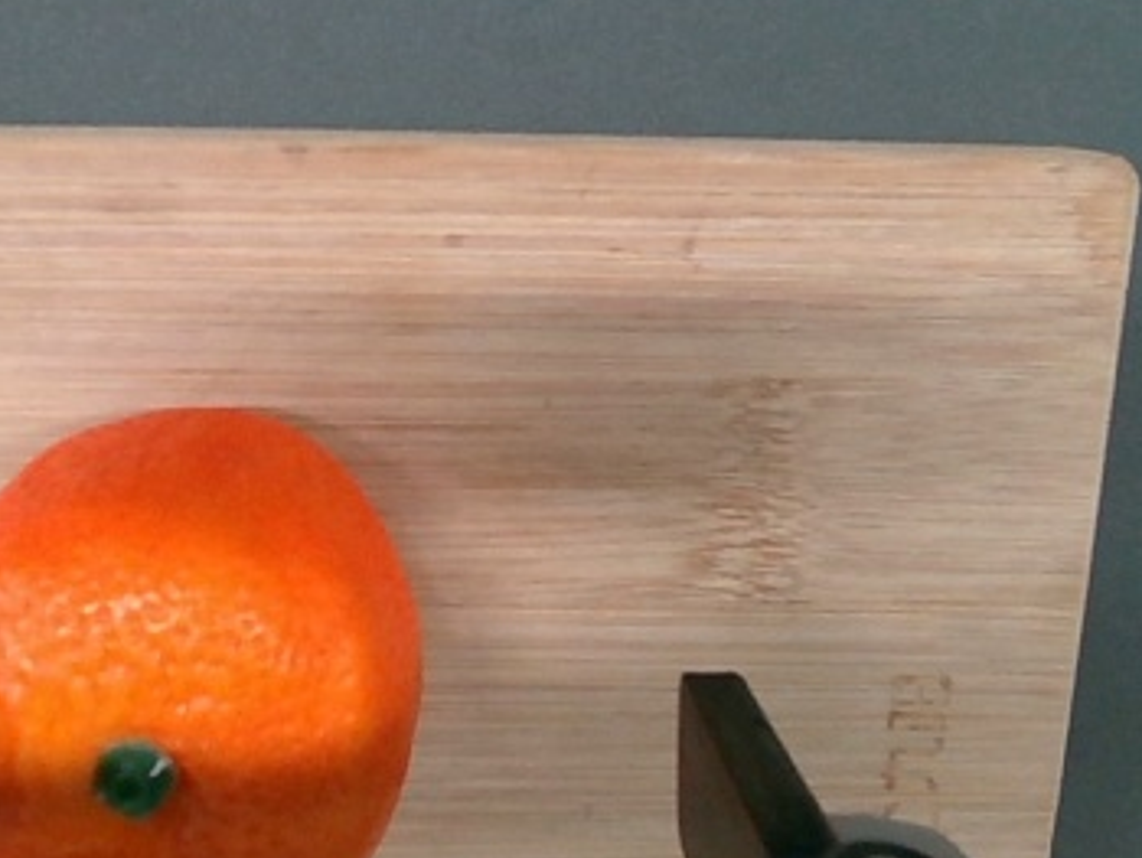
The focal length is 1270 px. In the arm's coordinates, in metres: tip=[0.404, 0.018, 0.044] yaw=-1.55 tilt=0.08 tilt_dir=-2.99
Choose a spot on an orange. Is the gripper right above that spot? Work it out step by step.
Orange: at (164, 680)
Where the gripper would land: (315, 759)
Gap right in the picture ≈ -0.015 m
Gap up in the picture ≈ 0.020 m
Picture right, in the arm's axes = (cos(yaw), sin(yaw)) = (cos(-1.55), sin(-1.55)) = (0.021, -1.000)
Picture up, in the arm's axes = (-sin(yaw), cos(yaw)) = (1.000, 0.021)
Move = gap right * picture right + gap up * picture up = -0.015 * (0.021, -1.000) + 0.020 * (1.000, 0.021) = (0.020, 0.015) m
Target = tip + move = (0.404, 0.018) + (0.020, 0.015) = (0.424, 0.033) m
Length of the move = sqrt(0.020^2 + 0.015^2) = 0.025 m
Lined up (within 0.02 m)? 0.025 >= 0.02, so no
